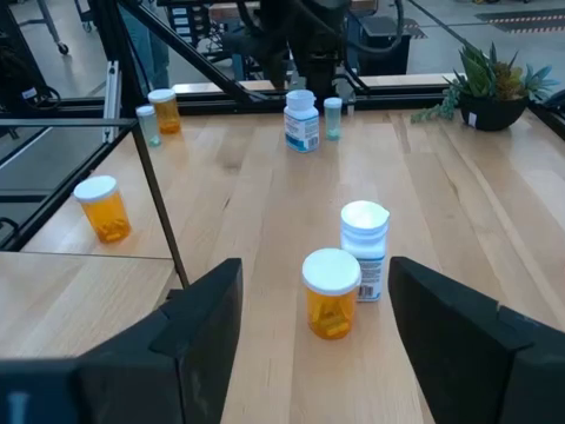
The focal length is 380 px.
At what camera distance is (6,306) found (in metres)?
0.316

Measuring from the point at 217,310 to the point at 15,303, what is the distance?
1.070ft

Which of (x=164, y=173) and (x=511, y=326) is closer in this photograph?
(x=511, y=326)

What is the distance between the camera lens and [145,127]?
0.633 m

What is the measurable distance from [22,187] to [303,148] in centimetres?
224.9

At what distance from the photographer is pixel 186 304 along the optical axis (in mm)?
75

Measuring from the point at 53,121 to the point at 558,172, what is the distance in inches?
22.50

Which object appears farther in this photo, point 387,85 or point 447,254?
point 387,85

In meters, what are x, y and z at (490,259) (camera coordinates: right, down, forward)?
(0.209, 0.048, 0.377)

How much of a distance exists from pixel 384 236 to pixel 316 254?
6.0cm

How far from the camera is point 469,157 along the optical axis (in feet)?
1.765

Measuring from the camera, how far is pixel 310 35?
19.80 inches

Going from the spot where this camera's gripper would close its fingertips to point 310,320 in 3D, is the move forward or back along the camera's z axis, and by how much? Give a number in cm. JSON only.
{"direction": "forward", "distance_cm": 21.4}

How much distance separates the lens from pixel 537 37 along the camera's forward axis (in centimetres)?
436.9

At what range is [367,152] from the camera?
0.574 metres

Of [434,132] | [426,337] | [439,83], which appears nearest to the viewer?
[426,337]

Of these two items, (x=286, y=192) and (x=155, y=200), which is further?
(x=286, y=192)

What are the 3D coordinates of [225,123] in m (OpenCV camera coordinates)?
(-0.104, -0.163, 0.699)

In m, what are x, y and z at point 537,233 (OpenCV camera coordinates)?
(0.274, 0.023, 0.400)

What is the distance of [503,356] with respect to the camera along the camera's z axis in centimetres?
6.0

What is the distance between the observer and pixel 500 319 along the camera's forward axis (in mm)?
67

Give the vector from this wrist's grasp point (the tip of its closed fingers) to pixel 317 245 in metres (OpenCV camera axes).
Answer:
(0.026, 0.018, 0.306)

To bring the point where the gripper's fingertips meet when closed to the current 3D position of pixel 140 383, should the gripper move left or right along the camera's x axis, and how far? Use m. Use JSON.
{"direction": "left", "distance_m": 0.030}

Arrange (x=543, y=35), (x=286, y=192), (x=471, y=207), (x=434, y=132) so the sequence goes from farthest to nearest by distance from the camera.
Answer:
(x=543, y=35), (x=434, y=132), (x=286, y=192), (x=471, y=207)

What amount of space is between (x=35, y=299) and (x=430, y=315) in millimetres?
340

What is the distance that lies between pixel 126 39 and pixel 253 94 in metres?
0.250

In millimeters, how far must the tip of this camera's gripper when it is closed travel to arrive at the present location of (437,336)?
36
